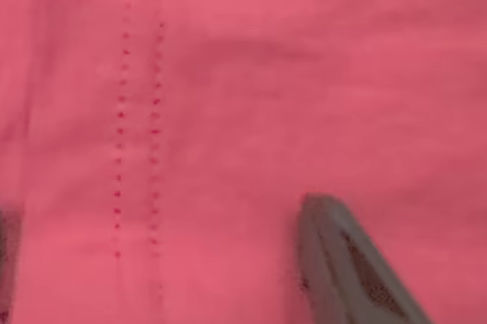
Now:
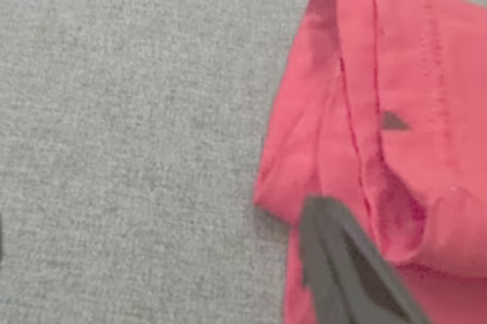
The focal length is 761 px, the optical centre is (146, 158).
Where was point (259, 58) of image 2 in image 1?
out of view
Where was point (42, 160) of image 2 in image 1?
out of view
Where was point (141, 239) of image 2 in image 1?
out of view
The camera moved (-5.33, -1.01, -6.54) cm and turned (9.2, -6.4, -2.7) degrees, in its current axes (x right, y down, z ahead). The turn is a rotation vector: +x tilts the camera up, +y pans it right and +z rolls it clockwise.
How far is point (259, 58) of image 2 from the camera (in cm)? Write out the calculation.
Same point in image 1: out of view, so can't triangulate
Estimated depth: about 22.1 cm
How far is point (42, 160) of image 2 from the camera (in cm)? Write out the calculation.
Same point in image 1: out of view, so can't triangulate
Estimated depth: about 18.5 cm
